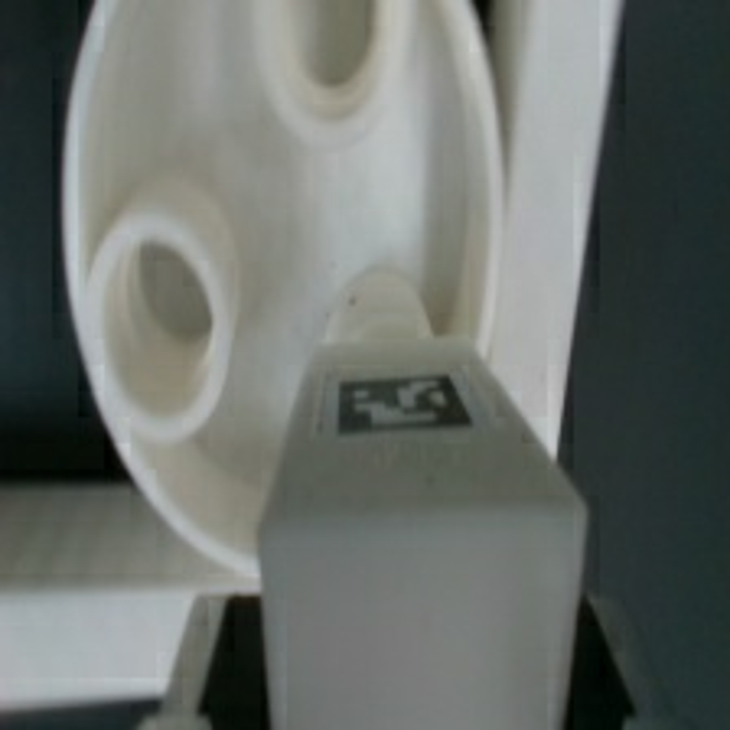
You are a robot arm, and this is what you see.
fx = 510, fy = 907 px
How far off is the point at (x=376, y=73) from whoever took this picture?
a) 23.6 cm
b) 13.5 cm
b
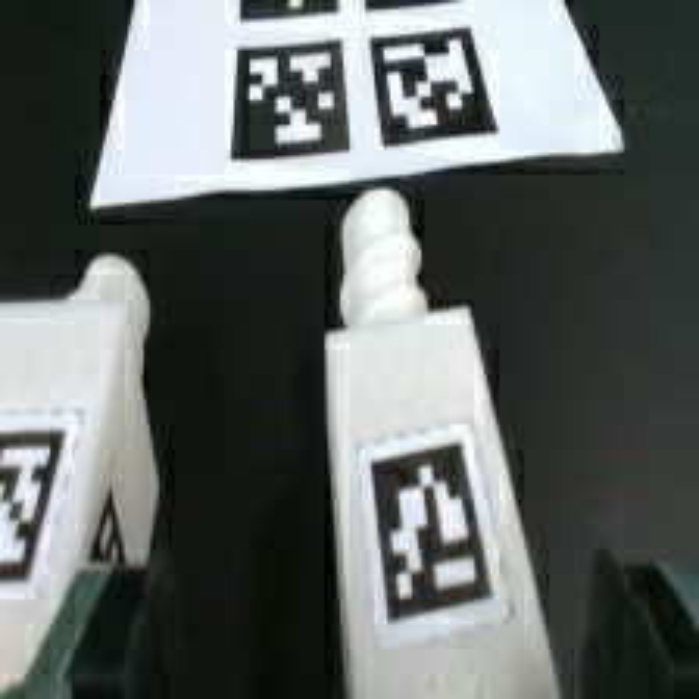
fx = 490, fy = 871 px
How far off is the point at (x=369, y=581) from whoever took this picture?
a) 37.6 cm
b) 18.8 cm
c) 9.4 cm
c
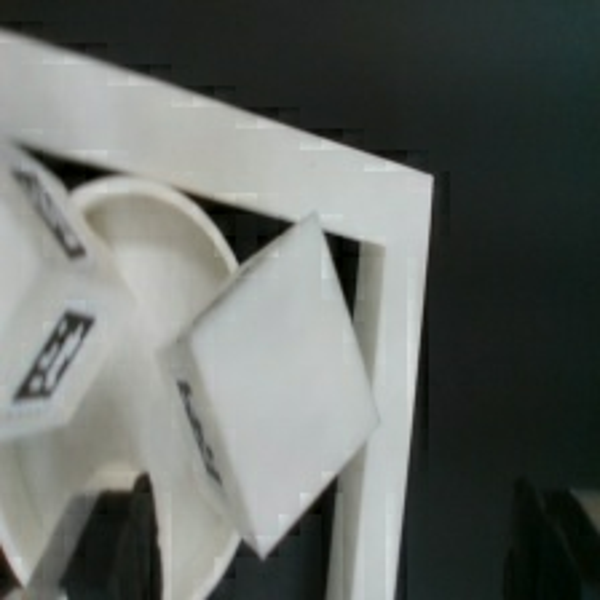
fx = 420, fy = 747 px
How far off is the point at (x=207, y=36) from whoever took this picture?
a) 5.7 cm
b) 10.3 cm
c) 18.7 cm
c
